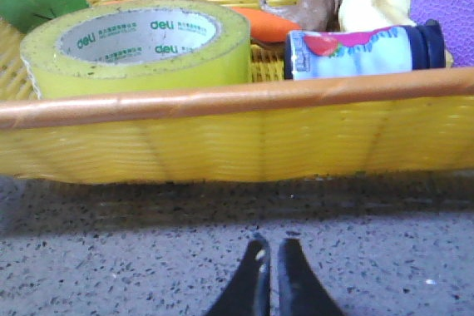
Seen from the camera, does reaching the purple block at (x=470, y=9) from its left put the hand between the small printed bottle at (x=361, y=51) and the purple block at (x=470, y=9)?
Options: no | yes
yes
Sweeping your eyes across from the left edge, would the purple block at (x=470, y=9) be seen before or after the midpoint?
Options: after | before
after
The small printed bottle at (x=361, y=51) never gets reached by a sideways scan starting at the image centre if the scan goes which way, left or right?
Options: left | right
left
